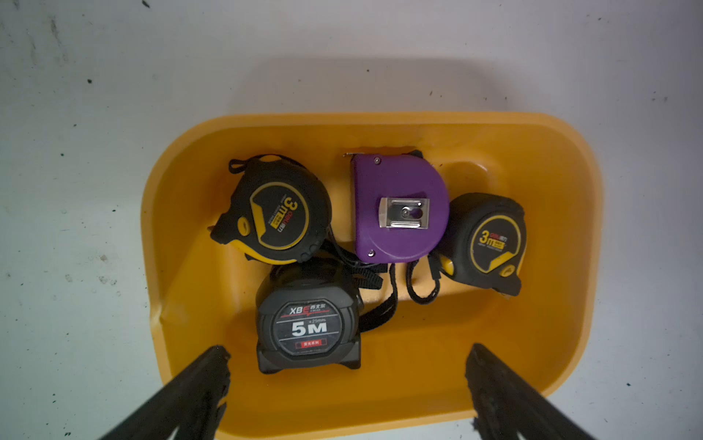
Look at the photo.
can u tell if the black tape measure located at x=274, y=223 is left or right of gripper Left
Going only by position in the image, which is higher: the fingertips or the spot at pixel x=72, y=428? The fingertips
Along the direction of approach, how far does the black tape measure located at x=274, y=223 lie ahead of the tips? Roughly 7.0 cm
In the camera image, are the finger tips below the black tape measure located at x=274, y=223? Yes
